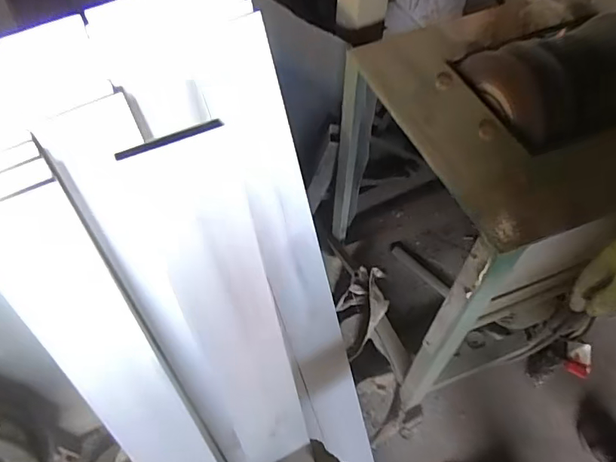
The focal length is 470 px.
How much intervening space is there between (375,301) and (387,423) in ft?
1.037

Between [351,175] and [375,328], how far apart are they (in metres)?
0.390

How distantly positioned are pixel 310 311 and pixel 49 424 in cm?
76.6

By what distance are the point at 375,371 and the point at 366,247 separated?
1.315 feet

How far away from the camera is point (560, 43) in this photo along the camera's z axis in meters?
0.840

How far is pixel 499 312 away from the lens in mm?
924

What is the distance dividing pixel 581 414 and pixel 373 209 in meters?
0.814

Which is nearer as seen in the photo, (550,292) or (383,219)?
(550,292)

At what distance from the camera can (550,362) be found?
1260 millimetres

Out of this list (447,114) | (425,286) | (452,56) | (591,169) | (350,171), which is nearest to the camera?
(591,169)

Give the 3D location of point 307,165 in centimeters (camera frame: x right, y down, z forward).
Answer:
(-0.5, -16.0, 123.7)

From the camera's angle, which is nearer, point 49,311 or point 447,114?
point 49,311

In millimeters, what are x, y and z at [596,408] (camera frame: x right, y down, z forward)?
(744, 467, 1199)

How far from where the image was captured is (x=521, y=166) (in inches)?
29.04

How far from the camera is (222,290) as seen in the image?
41.2 centimetres

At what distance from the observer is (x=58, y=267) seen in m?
0.400

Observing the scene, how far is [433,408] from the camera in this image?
1198 mm

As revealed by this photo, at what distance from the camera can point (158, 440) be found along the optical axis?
49.3 centimetres

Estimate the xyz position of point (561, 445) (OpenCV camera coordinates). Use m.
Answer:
(0.638, 0.546, 1.155)

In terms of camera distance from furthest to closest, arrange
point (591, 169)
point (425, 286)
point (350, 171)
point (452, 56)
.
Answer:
point (425, 286)
point (350, 171)
point (452, 56)
point (591, 169)

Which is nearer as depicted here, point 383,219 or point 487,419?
point 487,419

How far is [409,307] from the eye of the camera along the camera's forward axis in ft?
4.342

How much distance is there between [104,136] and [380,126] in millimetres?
1403
